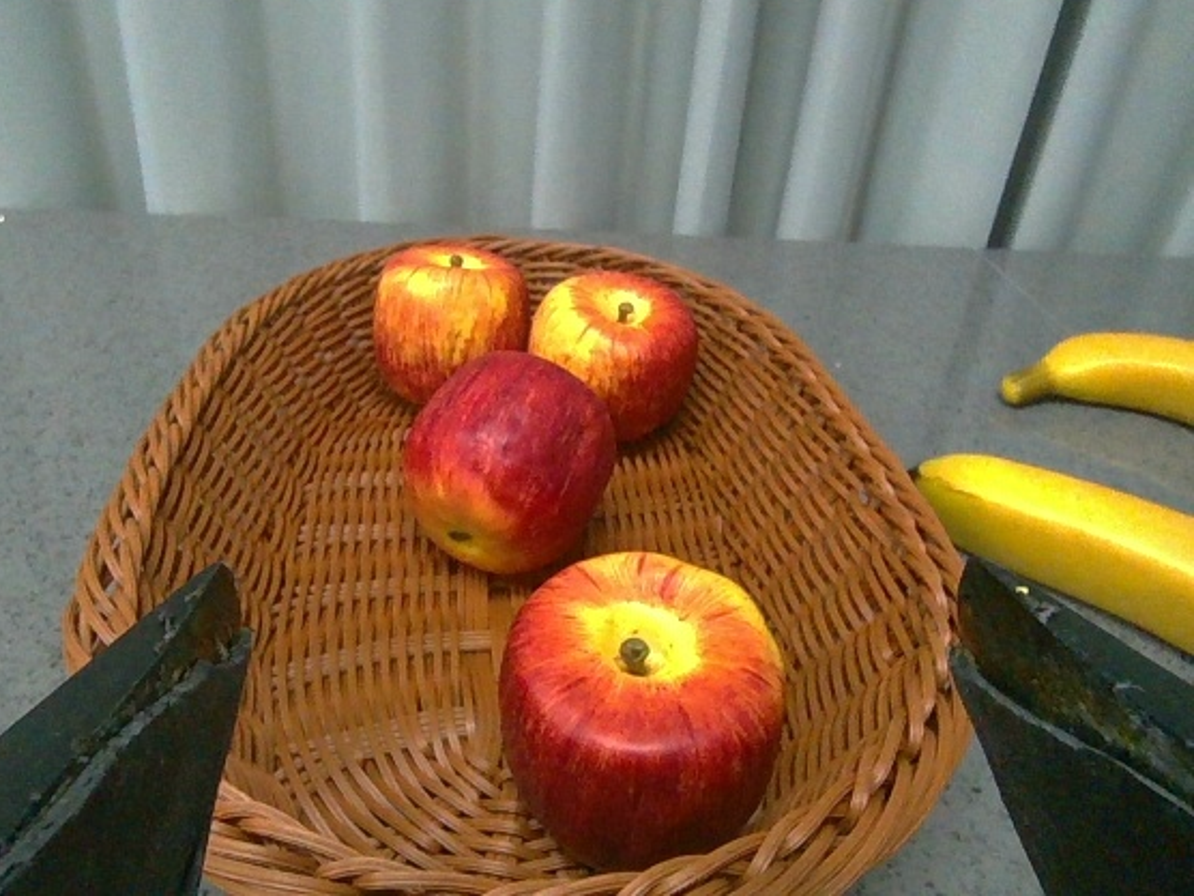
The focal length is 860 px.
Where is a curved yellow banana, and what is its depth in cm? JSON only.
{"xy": [1124, 370], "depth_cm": 43.0}
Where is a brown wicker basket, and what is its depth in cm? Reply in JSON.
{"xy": [366, 783], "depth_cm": 22.7}
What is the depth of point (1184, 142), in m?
0.628
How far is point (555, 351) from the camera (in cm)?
34.4
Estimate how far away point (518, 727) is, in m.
0.191
